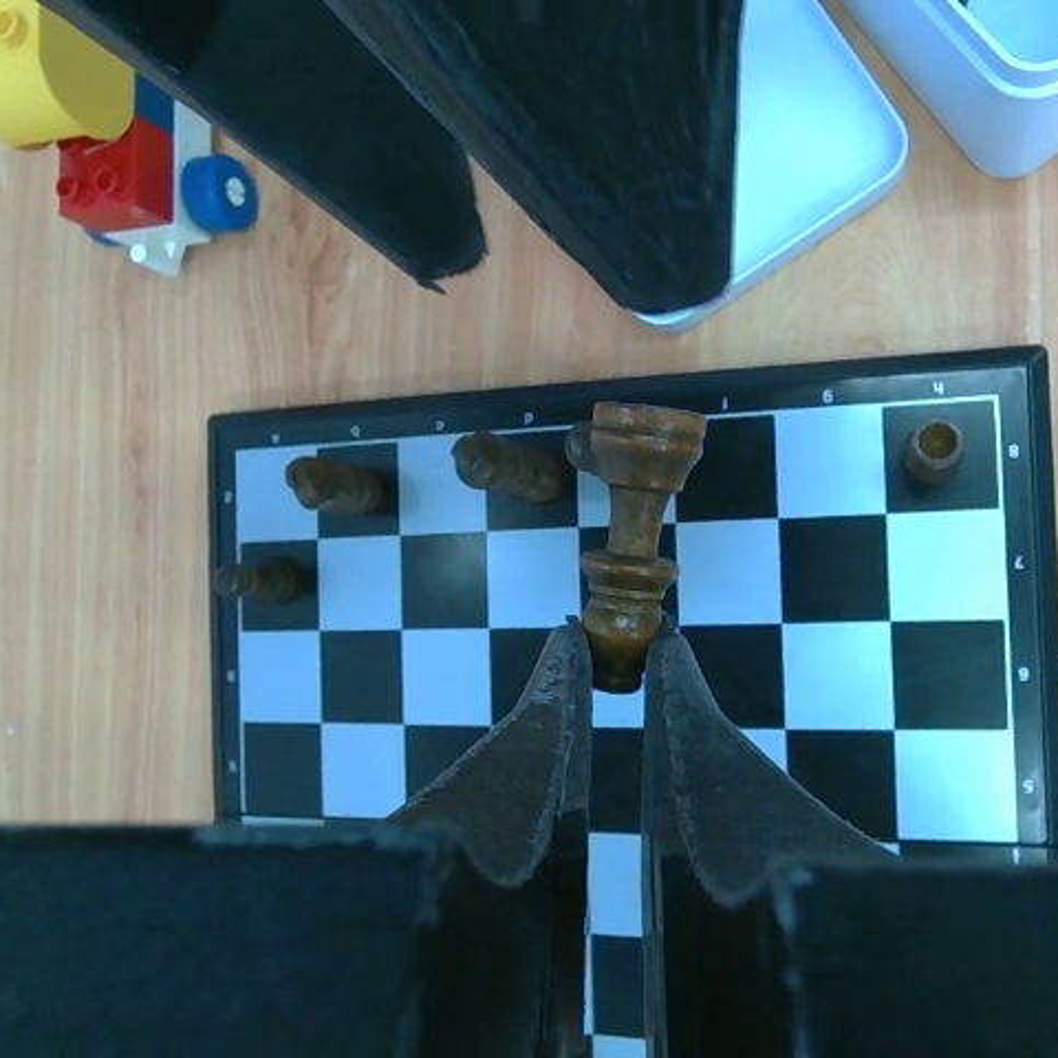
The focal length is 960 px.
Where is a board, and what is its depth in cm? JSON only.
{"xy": [865, 594], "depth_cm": 28.1}
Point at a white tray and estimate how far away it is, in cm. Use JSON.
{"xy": [818, 120], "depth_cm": 30.3}
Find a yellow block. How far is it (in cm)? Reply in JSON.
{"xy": [47, 87], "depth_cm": 28.5}
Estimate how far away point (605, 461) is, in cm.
13.6
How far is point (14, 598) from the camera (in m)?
0.383
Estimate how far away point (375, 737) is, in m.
0.321
